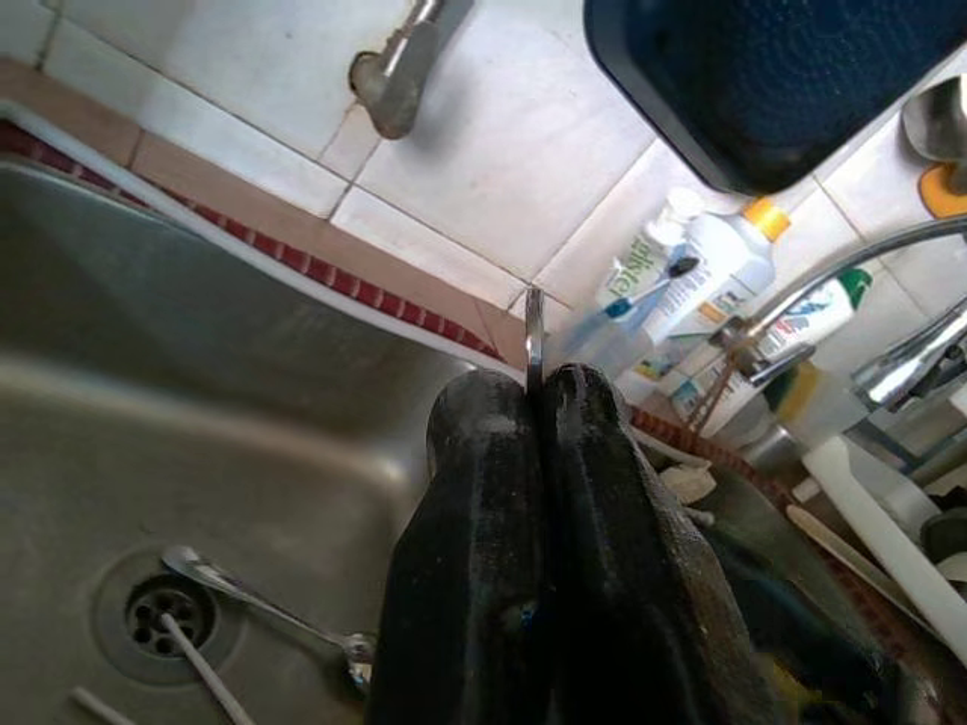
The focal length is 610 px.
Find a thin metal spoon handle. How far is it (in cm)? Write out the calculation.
Location: (183, 559)
Edges: (165, 549), (330, 644)
Span in pixels = √((330 − 165)² + (644 − 549)²) = 190 px
Real span ≈ 11.8 cm
Distance = focal length × real span ÷ span in pixels = 610 × 11.8 ÷ 190 = 37.9 cm
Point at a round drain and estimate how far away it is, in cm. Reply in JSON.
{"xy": [139, 589], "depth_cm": 34.1}
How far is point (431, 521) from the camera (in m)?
0.067
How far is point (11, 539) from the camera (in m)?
0.318
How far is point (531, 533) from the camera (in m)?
0.064
